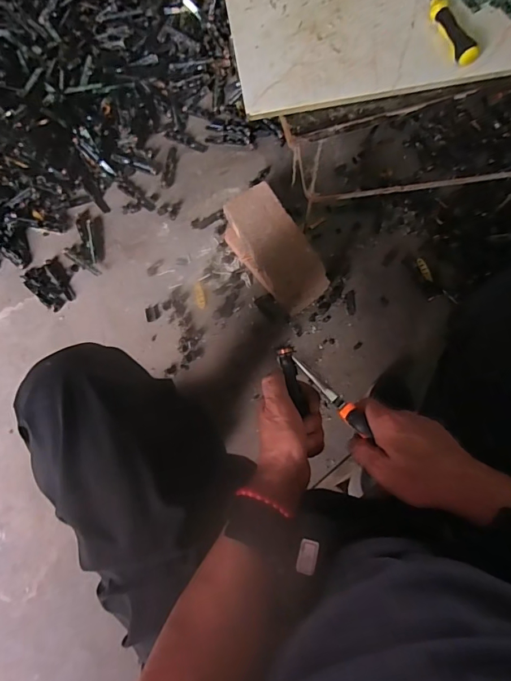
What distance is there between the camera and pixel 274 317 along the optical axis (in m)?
0.839

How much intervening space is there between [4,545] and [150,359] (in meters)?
0.417

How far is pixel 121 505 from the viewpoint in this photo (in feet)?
1.094

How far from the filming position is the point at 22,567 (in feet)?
2.436

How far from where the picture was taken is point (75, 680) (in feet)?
2.317

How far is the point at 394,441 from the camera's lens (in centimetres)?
35.6

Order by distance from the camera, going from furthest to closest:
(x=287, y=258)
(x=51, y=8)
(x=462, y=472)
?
(x=51, y=8) > (x=287, y=258) > (x=462, y=472)

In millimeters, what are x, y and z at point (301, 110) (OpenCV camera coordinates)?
(48, -243, 447)

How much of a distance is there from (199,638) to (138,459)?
13.4 centimetres

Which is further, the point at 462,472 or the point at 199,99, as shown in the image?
the point at 199,99

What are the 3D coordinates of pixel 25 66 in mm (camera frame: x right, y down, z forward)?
(-501, -597, 918)

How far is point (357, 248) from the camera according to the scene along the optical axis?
0.867 metres

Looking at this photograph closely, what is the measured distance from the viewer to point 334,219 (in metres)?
0.882

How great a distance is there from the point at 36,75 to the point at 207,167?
1.300 ft

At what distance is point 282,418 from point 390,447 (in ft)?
0.308

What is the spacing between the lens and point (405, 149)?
2.932 feet

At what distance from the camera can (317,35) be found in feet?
1.507

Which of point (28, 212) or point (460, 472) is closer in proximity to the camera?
point (460, 472)

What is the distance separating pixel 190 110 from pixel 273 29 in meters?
0.527

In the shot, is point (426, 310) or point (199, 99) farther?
point (199, 99)

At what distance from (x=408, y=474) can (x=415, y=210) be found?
0.672 meters

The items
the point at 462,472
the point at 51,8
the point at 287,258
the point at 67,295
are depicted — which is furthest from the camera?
the point at 51,8

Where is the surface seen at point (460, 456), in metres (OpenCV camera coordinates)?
(0.166, 0.094, 0.342)
